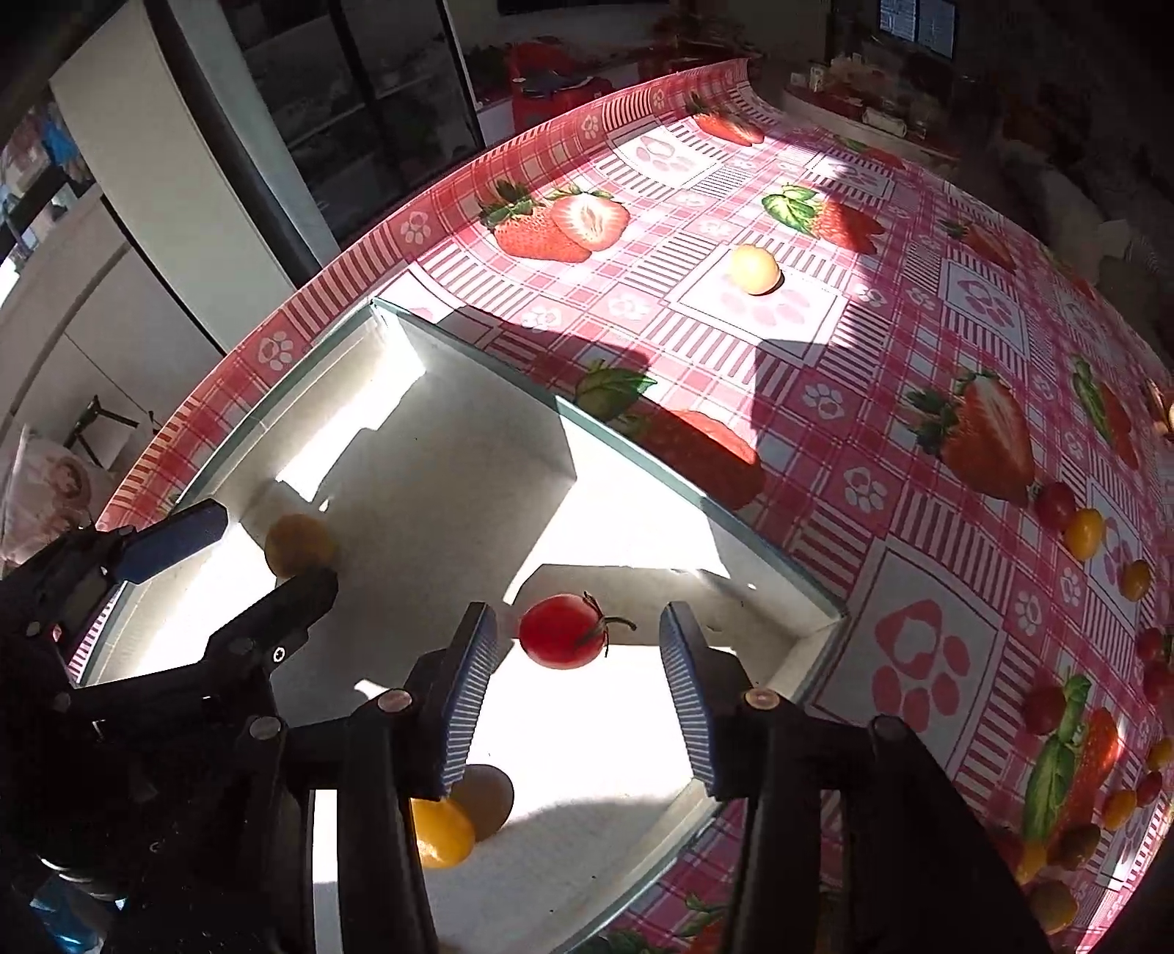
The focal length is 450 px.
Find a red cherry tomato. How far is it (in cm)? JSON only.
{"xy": [560, 630], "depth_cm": 11.5}
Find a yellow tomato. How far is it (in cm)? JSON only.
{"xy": [446, 839], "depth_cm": 9.2}
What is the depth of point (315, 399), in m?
0.169
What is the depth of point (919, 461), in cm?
14.1
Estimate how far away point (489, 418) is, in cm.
16.1
